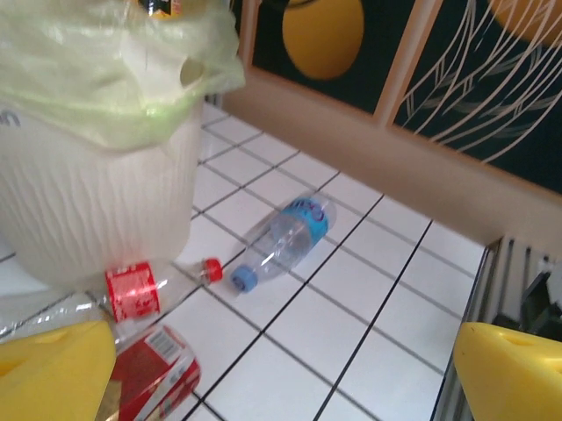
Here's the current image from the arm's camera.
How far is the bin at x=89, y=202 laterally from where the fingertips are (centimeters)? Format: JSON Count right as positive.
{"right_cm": -17.7}

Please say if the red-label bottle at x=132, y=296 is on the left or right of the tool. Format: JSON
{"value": "left"}

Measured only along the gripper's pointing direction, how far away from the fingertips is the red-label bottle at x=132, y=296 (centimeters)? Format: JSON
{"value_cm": 21.0}

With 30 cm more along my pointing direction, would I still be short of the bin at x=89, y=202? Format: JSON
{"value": false}

